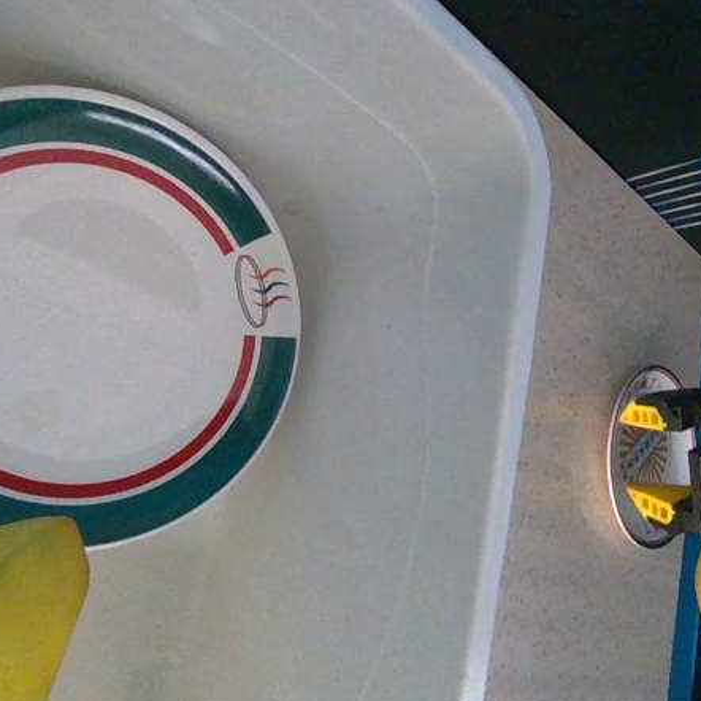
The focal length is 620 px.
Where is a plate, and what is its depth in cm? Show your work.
Position in the image: (86, 298)
Opposite edges: (86, 91), (86, 541)
Size in the image = 541 - 91 = 450 px
Actual size ≈ 17.7 cm
Distance = focal length * actual size / size in the image = 620 * 17.7 / 450 = 24.4 cm
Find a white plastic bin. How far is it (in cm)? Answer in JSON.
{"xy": [333, 584], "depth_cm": 25.5}
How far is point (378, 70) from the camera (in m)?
0.22
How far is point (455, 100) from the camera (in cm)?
22.7
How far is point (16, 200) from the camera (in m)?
0.24
